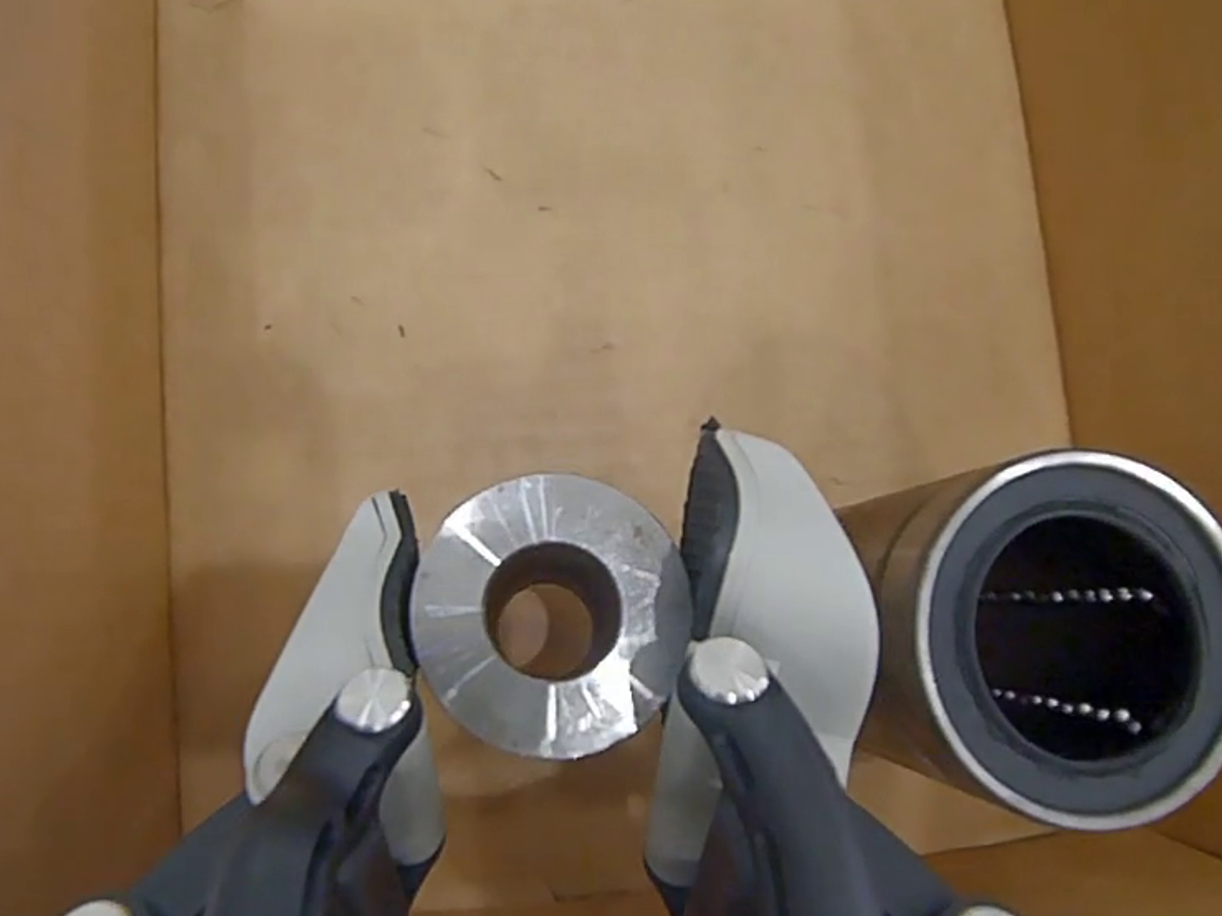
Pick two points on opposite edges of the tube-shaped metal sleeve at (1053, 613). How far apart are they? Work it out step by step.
True size ≈ 5.0 cm
Endpoints: (1038, 453), (1073, 828)
Size in the image = √((1073 - 1038)² + (828 - 453)²) = 377 px
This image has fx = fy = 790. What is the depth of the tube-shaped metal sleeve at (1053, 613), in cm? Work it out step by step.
Depth = focal length × true size / size in the image = 790 × 5.0 / 377 = 10.5 cm
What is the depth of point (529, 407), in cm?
17.1
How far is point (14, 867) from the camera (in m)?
0.10
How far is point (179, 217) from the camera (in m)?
0.17
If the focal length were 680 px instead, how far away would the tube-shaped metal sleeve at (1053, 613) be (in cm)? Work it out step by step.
Depth = focal length × true size / size in the image = 680 × 5.0 / 377 = 9.0 cm
